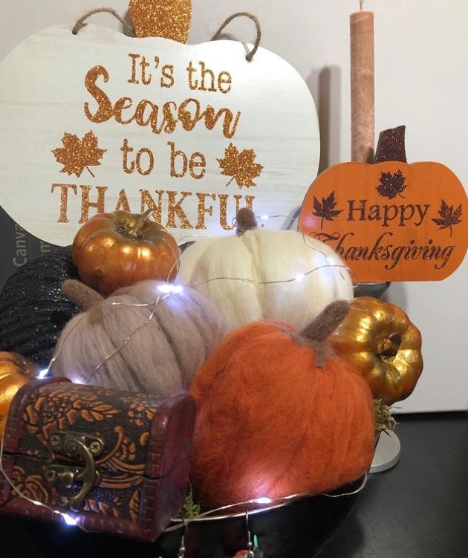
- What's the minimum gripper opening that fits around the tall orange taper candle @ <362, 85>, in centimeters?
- 2.0cm
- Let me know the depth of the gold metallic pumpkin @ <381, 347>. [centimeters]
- 58.2cm
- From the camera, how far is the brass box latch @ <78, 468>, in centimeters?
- 42.6cm
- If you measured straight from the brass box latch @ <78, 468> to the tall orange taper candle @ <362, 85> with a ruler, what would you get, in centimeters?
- 42.2cm
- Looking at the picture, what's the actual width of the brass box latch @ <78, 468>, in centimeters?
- 2.8cm
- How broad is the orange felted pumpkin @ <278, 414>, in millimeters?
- 114mm
